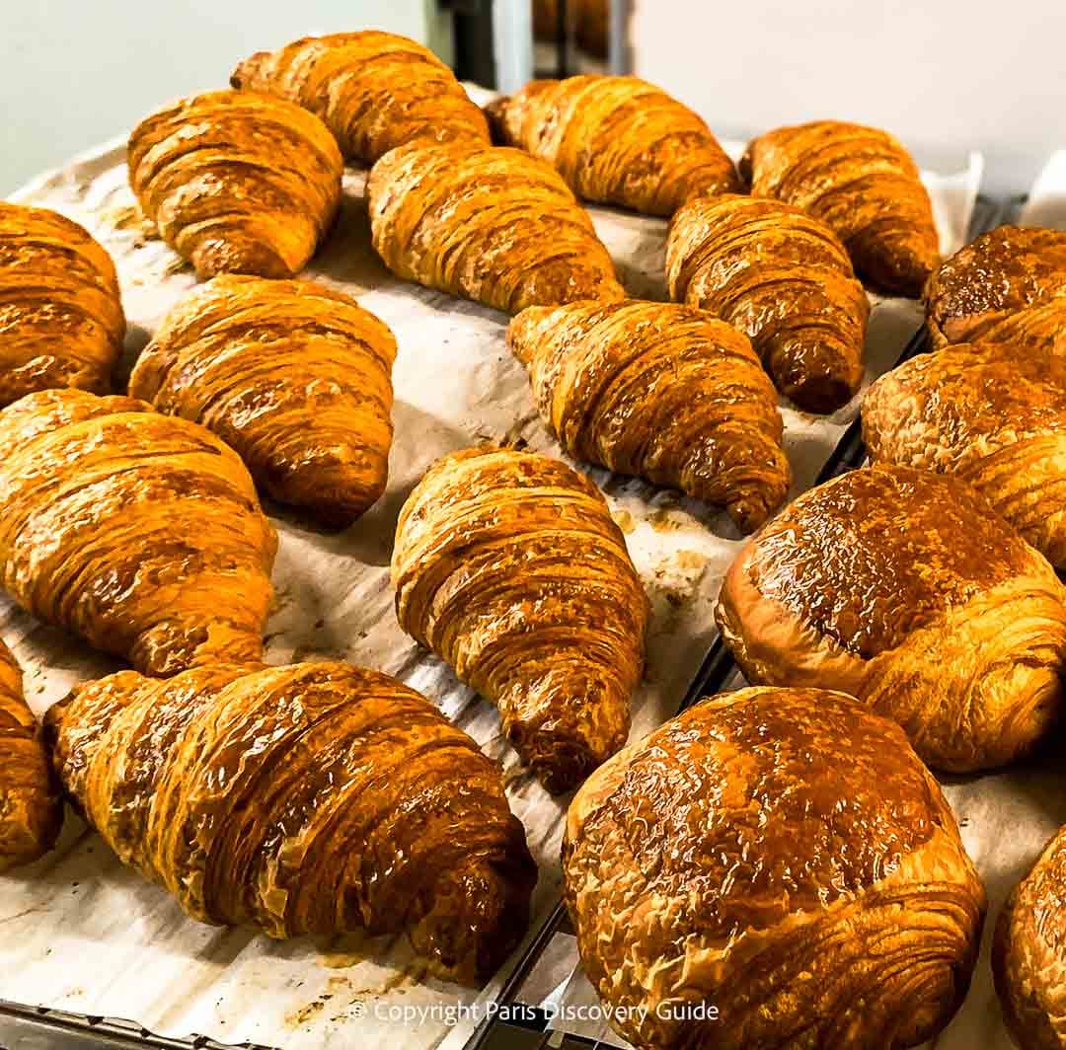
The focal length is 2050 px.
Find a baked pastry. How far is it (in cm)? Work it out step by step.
Pixel: (303, 804)
Edges: (47, 718), (533, 880)
Span in pixels = √((533 - 47)² + (880 - 718)²) = 512 px
Real span ≈ 13.5 cm
Depth = focal length × real span / span in pixels = 2050 × 13.5 / 512 = 54.1 cm
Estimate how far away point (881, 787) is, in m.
0.510
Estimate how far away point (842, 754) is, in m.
0.515
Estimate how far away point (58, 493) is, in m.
0.640
